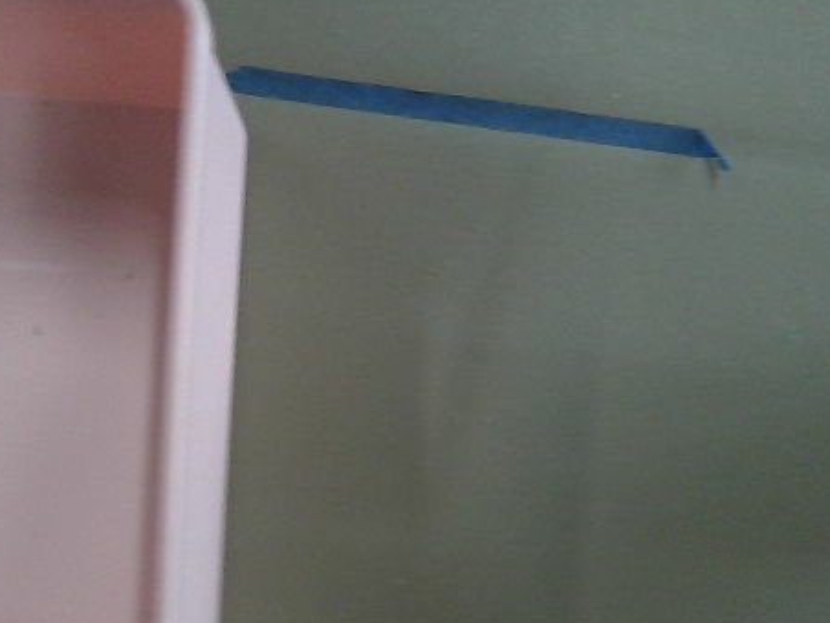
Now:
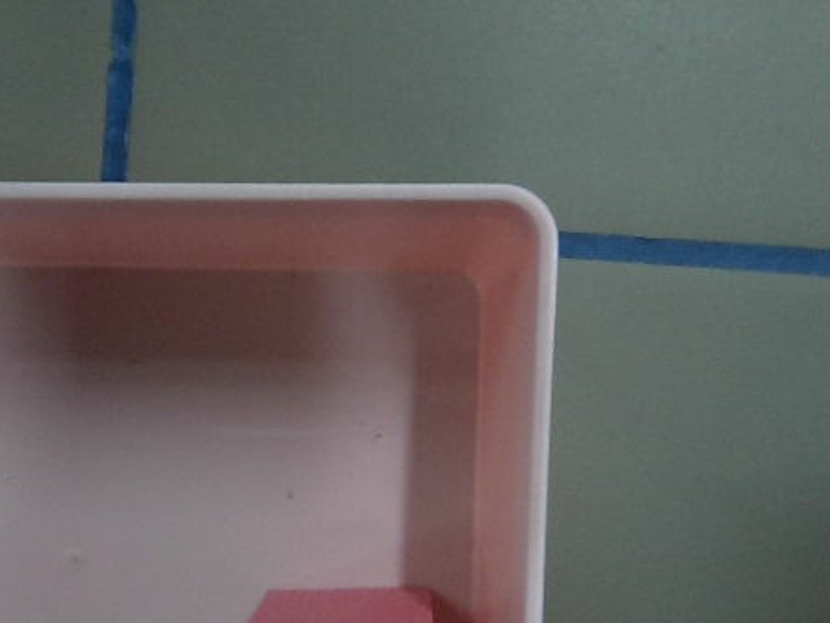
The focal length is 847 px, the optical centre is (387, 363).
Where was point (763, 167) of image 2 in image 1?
[538, 25]
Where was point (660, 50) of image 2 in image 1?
out of view
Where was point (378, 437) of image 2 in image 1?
[128, 278]
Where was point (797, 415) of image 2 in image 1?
[554, 283]
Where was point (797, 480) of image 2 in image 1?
[549, 350]
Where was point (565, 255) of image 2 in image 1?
[330, 104]
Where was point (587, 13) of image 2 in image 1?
out of view
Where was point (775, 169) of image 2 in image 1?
[551, 28]
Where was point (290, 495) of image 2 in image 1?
[36, 333]
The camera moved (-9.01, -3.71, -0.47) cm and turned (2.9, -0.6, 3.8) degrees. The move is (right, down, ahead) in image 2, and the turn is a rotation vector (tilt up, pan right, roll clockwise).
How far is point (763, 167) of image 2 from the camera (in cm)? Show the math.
Match in image 1: (538, 25)
Lens distortion: small
With the camera's turn undone = (538, 25) rotated by (-2.9, 0.6, -3.8) degrees = (523, 64)
Disparity in x = 523 - 763 = -240 px
Pixels from centre = 523 - 387 = 136 px
Depth = (focal length * move right - pixels from centre * move ahead) / disparity = (847 * (-9.01) - 136 * (-0.47)) / (-240) = (-7631.47 - (-63.92)) / (-240) = -7567.55 / (-240) = 31.5 cm
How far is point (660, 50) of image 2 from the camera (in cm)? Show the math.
Match in image 1: out of view, so can't triangulate
Depth ~ 31.8 cm
